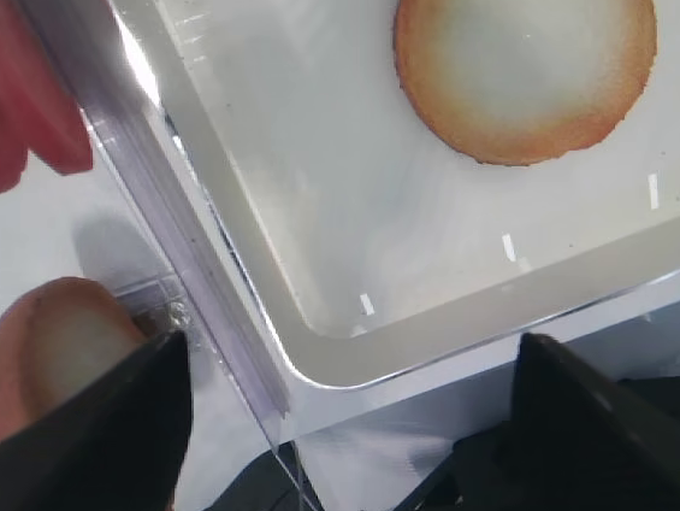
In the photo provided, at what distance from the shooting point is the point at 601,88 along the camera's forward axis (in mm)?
215

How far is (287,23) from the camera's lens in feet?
0.683

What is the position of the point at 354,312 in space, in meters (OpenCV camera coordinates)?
(0.007, 0.026, 0.267)

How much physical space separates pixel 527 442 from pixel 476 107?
0.136 metres

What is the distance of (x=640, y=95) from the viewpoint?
217mm

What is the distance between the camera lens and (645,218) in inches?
10.21

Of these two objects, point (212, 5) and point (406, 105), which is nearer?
point (212, 5)

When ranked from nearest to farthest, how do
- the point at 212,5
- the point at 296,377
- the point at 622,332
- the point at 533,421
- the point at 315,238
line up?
1. the point at 533,421
2. the point at 212,5
3. the point at 315,238
4. the point at 296,377
5. the point at 622,332

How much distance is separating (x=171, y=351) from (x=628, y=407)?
0.247ft

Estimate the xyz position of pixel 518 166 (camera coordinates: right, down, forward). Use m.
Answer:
(0.070, -0.035, 0.228)

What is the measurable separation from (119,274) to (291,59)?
112mm

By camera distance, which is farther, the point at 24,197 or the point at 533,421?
the point at 24,197

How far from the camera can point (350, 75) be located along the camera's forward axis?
0.218 m

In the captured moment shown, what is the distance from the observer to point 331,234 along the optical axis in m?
0.248

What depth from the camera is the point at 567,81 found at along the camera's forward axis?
21.3 cm

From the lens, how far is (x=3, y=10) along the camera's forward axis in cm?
15.0

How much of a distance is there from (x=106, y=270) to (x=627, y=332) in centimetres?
46.2

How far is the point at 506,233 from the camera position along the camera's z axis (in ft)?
0.841

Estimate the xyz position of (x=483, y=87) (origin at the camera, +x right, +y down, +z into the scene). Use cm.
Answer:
(5.3, -6.2, 21.3)

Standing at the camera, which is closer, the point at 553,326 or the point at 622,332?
the point at 553,326

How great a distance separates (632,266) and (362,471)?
0.427 m

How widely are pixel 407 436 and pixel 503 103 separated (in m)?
0.442

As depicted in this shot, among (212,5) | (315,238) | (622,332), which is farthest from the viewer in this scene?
(622,332)
